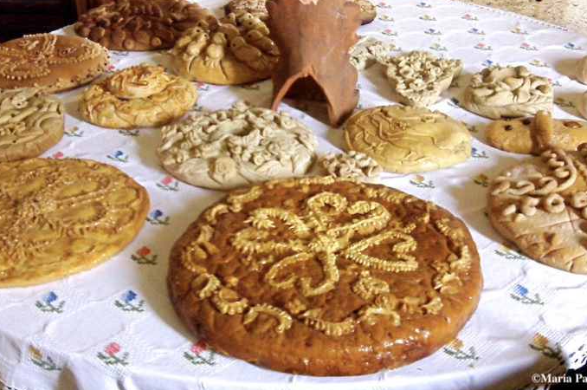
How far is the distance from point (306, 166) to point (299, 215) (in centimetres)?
30

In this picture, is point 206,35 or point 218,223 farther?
point 206,35

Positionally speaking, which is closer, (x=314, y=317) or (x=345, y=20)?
(x=314, y=317)

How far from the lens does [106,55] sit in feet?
9.06

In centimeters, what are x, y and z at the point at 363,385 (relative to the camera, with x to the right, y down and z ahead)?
(15, 42, 142)

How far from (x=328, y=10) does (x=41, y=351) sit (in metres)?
1.39

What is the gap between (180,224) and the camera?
6.28 feet

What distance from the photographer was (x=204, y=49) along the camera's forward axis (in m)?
2.67

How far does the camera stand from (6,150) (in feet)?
6.97

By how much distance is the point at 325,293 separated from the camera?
5.09 feet

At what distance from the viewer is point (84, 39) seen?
9.23 feet

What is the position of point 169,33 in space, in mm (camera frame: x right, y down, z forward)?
(-570, -741, 2934)

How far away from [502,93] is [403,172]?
0.58 meters

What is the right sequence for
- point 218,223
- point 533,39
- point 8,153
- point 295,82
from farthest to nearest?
point 533,39 > point 295,82 > point 8,153 > point 218,223

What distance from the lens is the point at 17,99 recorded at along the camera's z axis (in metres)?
2.33

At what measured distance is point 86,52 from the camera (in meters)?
2.69

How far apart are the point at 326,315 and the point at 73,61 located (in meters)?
1.71

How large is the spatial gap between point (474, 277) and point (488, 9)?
2061mm

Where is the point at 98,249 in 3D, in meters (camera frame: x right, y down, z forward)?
(-0.53, 0.15, 1.75)

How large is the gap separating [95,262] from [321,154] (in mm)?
833

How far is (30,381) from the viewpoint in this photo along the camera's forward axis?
60.6 inches

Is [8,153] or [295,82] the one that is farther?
[295,82]

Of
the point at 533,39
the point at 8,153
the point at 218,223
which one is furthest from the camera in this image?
the point at 533,39
